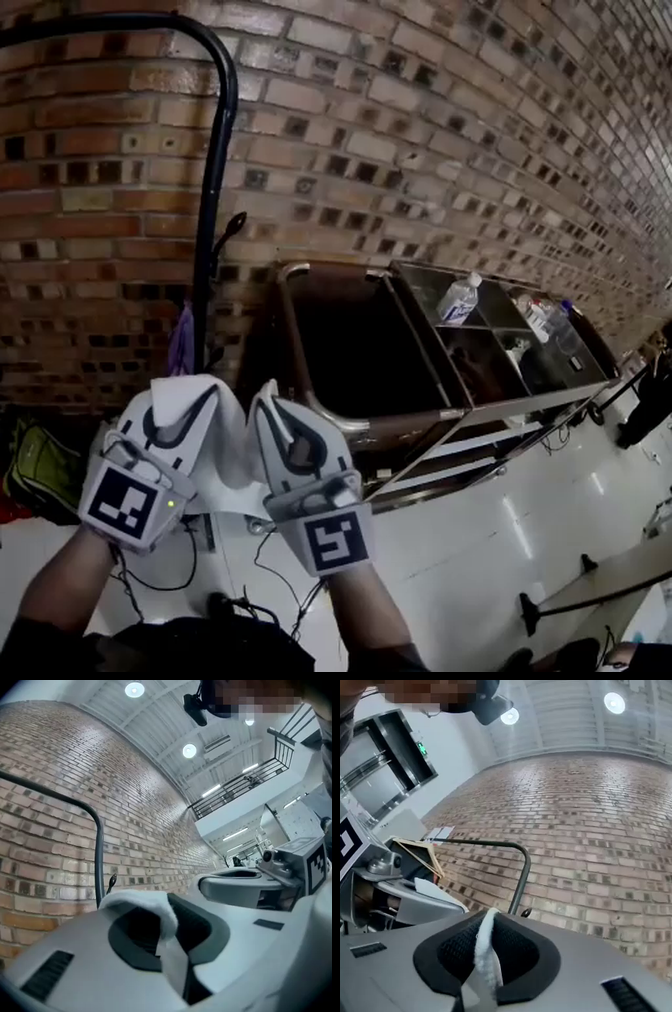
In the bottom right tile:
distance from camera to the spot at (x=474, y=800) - 1653 mm
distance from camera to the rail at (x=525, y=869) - 409 mm
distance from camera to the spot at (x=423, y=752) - 1787 mm
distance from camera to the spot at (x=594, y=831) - 697 mm
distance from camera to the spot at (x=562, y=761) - 2013 mm
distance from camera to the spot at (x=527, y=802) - 1160 mm
